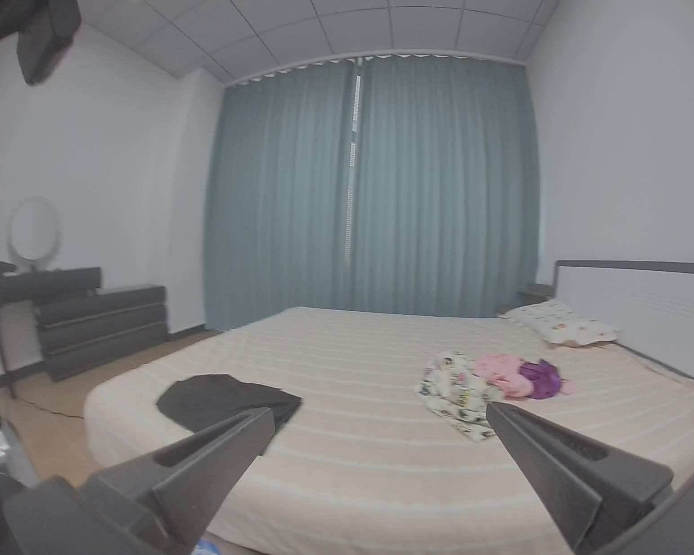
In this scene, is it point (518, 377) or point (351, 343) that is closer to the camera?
point (518, 377)

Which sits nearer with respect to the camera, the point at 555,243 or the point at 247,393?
the point at 247,393

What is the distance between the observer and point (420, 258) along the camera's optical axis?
1897mm

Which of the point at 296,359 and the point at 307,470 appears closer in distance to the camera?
the point at 307,470

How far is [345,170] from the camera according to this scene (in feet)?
6.56

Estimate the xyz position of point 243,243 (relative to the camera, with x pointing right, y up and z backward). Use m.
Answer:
(-1.062, 0.357, -2.317)

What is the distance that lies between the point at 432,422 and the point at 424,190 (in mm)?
1811

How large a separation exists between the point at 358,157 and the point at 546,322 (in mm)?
1899

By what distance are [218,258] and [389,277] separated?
1.81 meters

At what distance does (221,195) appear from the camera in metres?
2.35

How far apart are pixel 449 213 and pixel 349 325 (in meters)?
1.25

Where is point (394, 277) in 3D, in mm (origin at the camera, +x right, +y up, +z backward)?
(398, 0, -1958)

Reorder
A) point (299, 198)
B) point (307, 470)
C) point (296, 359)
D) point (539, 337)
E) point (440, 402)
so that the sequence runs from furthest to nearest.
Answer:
point (299, 198) → point (539, 337) → point (296, 359) → point (440, 402) → point (307, 470)

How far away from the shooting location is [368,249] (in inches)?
78.64

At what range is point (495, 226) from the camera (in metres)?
1.72

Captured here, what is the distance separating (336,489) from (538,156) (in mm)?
2565

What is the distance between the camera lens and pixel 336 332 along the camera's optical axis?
118.0 cm

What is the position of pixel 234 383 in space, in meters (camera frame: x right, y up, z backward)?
(-0.306, -0.275, -0.561)

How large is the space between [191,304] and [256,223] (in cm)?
110.9

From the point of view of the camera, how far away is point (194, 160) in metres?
2.15

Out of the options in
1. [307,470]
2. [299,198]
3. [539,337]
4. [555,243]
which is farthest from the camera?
[299,198]

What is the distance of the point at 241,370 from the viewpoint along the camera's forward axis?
704mm

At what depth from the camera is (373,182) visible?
6.387 ft
